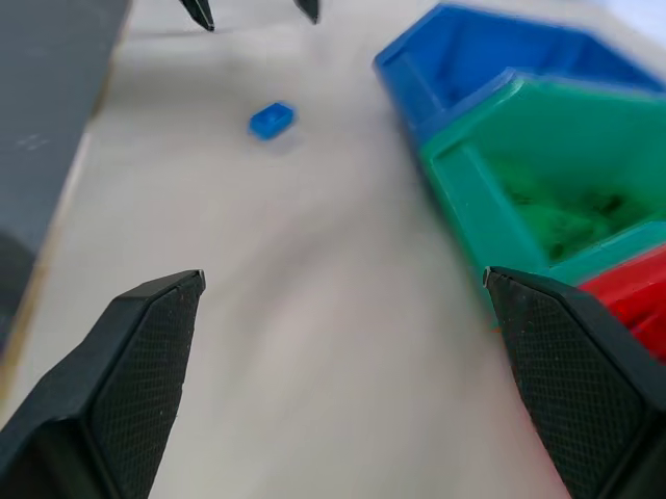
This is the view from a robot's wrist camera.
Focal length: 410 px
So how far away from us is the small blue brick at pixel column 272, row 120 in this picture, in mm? About 265mm from the camera.
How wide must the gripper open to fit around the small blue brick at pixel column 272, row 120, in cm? Around 1.8cm, I'd say.
